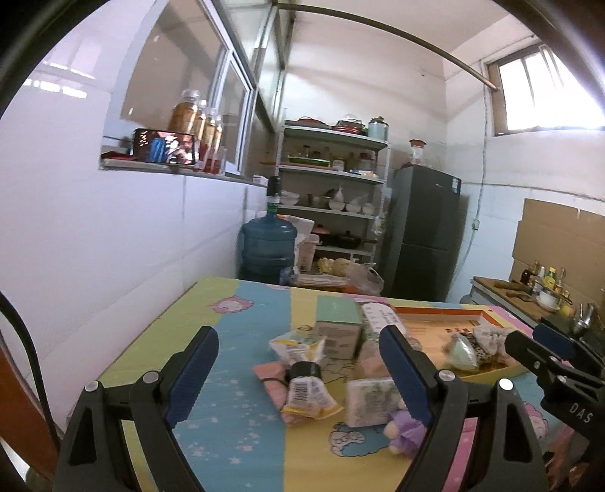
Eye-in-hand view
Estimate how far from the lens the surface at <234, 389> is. 25.0 cm
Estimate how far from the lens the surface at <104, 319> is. 22.9 cm
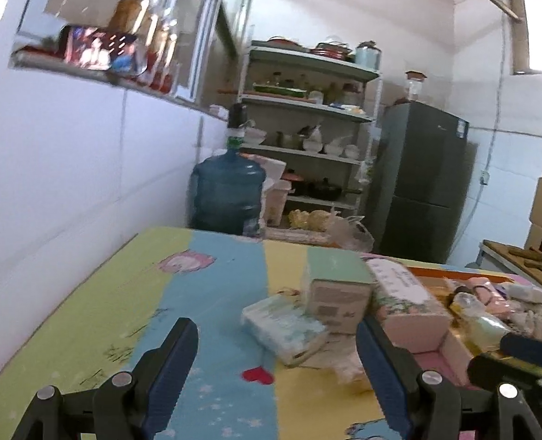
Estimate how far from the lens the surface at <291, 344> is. 23.0 cm
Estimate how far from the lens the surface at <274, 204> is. 152.4 cm
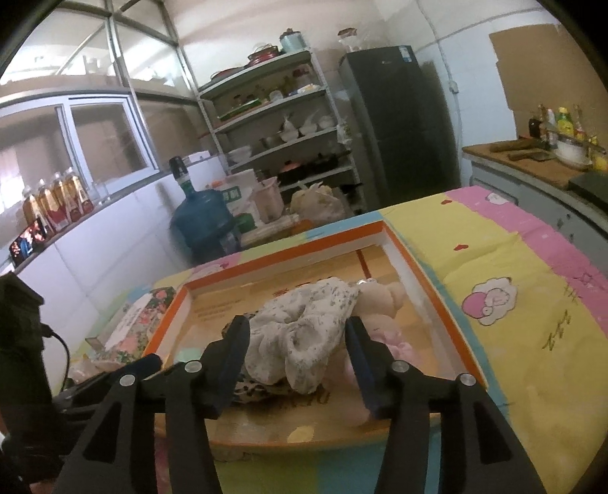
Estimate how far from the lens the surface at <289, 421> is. 13.3 cm
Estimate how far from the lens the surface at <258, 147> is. 189.4 cm
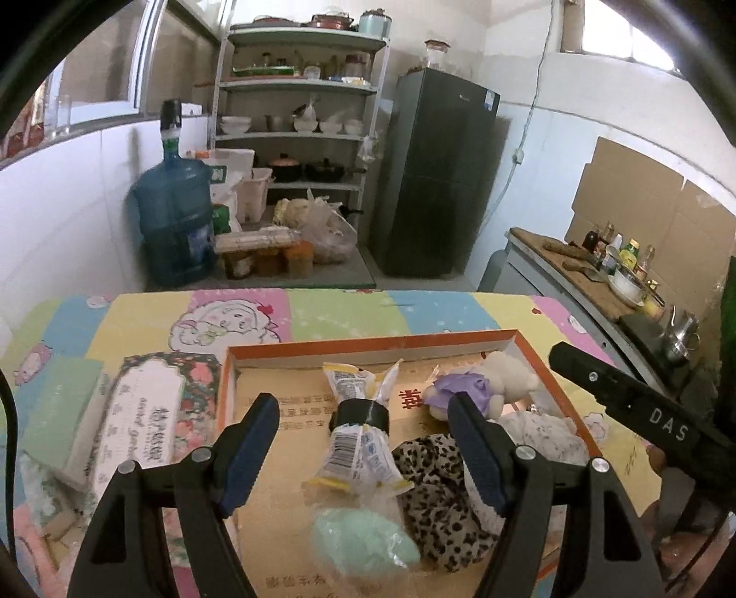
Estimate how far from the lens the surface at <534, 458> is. 6.6 cm
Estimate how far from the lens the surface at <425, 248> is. 195.8 cm
